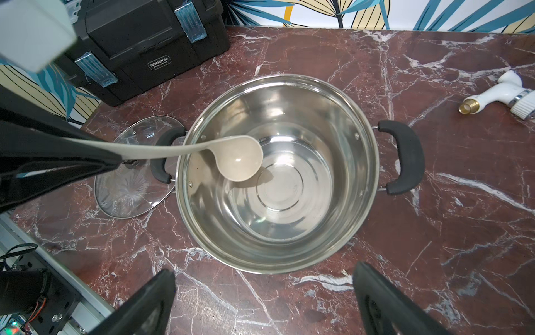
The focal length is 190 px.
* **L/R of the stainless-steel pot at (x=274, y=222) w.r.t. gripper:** right
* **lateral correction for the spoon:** left 47 mm
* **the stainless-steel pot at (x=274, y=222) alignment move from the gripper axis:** right 17 mm; down 139 mm
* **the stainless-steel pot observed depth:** 323 mm
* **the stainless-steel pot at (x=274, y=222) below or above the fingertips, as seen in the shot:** above
